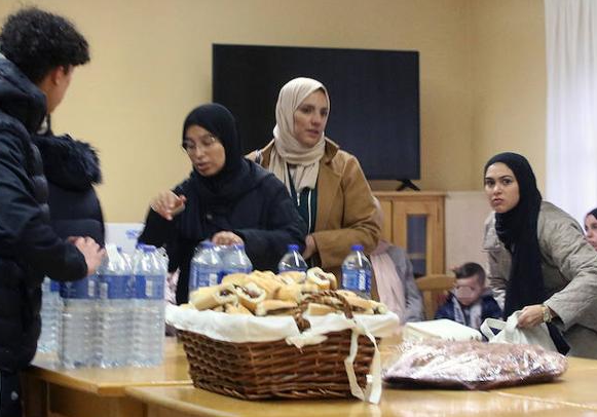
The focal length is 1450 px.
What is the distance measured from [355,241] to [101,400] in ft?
5.63

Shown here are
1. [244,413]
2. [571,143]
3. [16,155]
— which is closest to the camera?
[244,413]

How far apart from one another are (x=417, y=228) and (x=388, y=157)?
1.37 feet

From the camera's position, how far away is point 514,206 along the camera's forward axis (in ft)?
16.8

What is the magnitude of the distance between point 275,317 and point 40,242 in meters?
0.83

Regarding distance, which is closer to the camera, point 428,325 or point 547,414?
point 547,414

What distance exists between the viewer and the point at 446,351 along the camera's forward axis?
3.22m

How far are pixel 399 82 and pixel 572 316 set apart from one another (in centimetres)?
327

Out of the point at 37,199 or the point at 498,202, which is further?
the point at 498,202

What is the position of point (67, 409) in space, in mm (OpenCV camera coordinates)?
(-583, 507, 3635)

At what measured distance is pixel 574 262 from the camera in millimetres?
5037

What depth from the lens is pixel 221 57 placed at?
7687mm

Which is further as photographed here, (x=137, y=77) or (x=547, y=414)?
(x=137, y=77)

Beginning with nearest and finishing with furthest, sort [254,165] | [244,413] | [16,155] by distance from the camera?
1. [244,413]
2. [16,155]
3. [254,165]

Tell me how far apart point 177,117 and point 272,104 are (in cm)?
52

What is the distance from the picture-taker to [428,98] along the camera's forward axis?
8.32 meters

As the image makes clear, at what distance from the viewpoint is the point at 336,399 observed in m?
2.86

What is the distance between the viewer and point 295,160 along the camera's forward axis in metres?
5.14

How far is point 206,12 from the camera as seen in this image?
7843 mm

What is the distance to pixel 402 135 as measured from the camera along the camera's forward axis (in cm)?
798

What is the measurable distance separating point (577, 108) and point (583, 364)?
3.94 metres

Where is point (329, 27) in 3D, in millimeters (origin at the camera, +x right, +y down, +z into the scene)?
(169, -1004, 8076)

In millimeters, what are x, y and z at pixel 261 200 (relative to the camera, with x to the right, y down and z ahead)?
(-117, -24, 4567)
